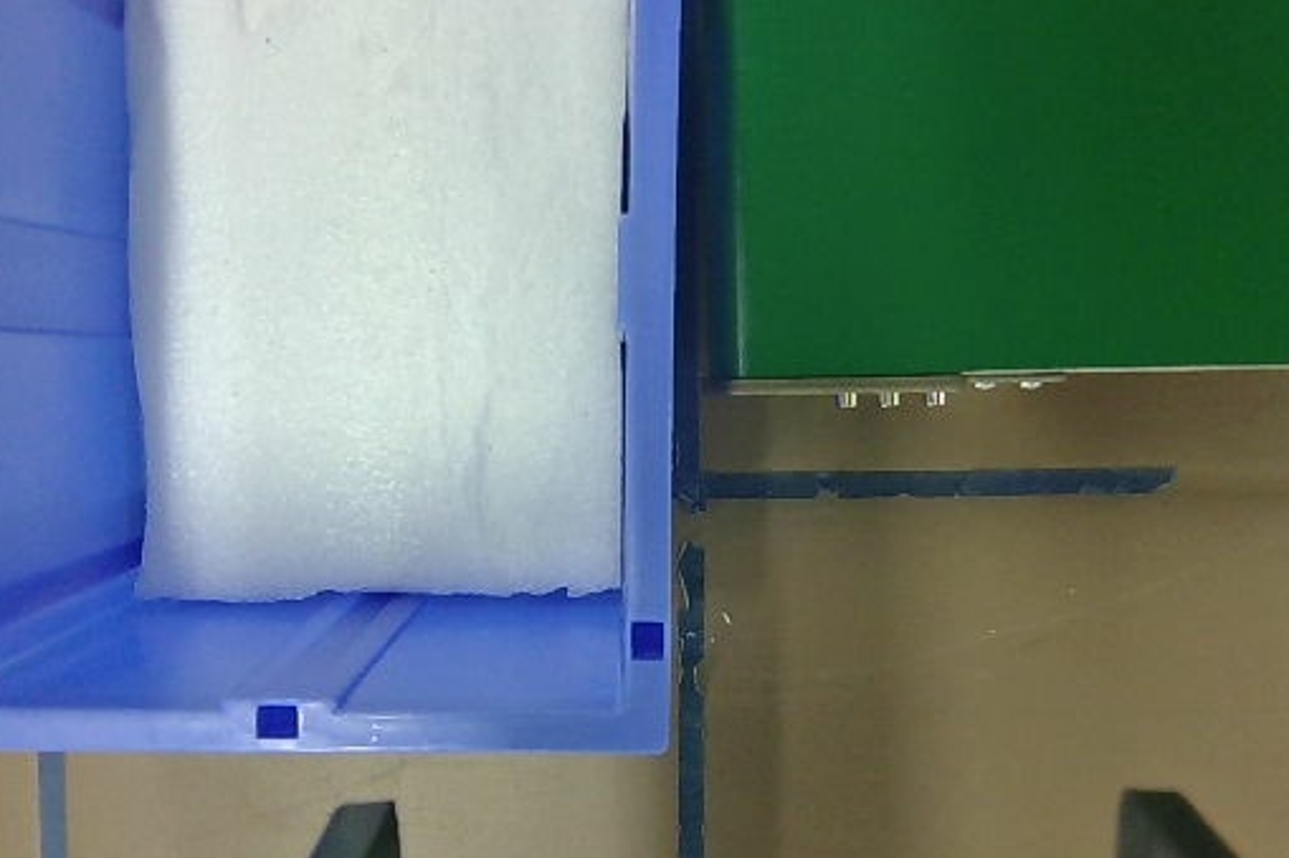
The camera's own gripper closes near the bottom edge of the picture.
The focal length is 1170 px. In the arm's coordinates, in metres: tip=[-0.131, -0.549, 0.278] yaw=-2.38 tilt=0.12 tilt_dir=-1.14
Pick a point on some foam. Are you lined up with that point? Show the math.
Foam: pixel (378, 34)
Going straight down, the gripper lands at: (668, 560)
Offset right in the picture: about -0.096 m
Offset up in the picture: about 0.188 m
Picture right, in the arm's axes = (cos(yaw), sin(yaw)) = (cos(-2.38), sin(-2.38)) = (-0.724, -0.690)
Picture up, in the arm's axes = (-sin(yaw), cos(yaw)) = (0.690, -0.724)
Move = offset right * picture right + offset up * picture up = -0.096 * (-0.724, -0.690) + 0.188 * (0.690, -0.724) = (0.199, -0.070) m
Target = tip + move = (-0.131, -0.549) + (0.199, -0.070) = (0.068, -0.619) m
Length of the move = sqrt(0.199^2 + (-0.070)^2) = 0.211 m
Lined up (within 0.02 m)? 0.211 >= 0.02, so no
